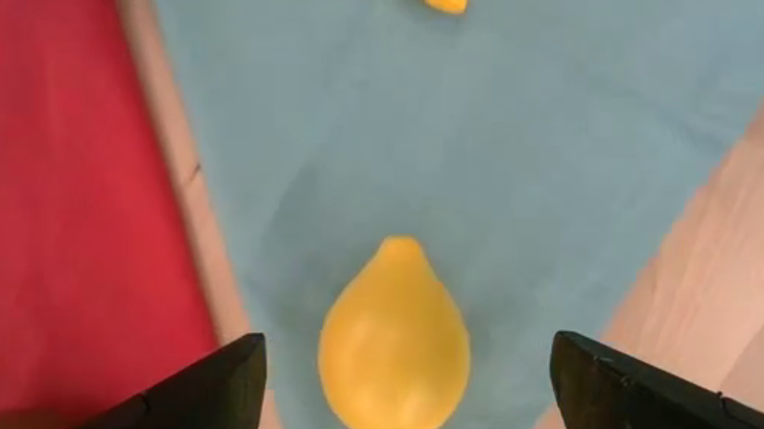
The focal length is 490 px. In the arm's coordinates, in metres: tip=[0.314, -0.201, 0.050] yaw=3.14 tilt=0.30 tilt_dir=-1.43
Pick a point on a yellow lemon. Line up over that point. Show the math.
Yellow lemon: at (392, 349)
Spot straight below the gripper: (393, 337)
Error right in the picture ~ 0.000 m
Error up in the picture ~ -0.004 m
Picture right, in the arm's axes = (cos(yaw), sin(yaw)) = (cos(3.14), sin(3.14)) = (-1.000, 0.002)
Picture up, in the arm's axes = (-sin(yaw), cos(yaw)) = (-0.002, -1.000)
Move = error right * picture right + error up * picture up = 0.000 * (-1.000, 0.002) + (-0.004) * (-0.002, -1.000) = (0.000, 0.004) m
New position = tip + move = (0.314, -0.201) + (0.000, 0.004) = (0.314, -0.197) m
Length of the move = sqrt(0.000**2 + 0.004**2) = 0.004 m
Lined up already (within 0.02 m)? 0.004 < 0.02, so yes
